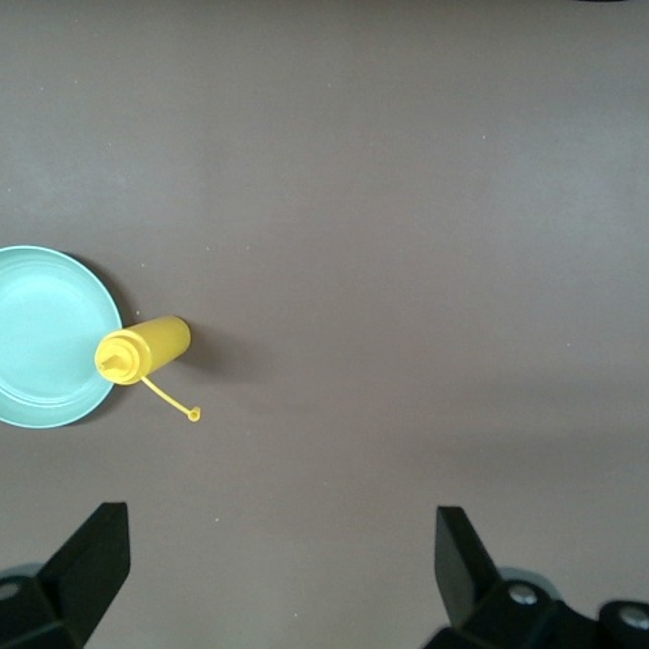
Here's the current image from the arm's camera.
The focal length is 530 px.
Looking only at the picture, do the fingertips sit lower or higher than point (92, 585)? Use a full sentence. The fingertips are higher in the picture.
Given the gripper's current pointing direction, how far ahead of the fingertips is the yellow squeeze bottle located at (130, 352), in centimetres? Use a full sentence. The yellow squeeze bottle located at (130, 352) lies ahead of the gripper tips, along the gripper axis, by 27.3cm.
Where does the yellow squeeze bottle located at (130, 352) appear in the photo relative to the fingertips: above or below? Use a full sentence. The yellow squeeze bottle located at (130, 352) appears above the fingertips in the photo.
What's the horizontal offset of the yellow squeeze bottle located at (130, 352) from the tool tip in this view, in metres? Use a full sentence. The side-to-side move that centers the gripper on the yellow squeeze bottle located at (130, 352) is 0.145m left.
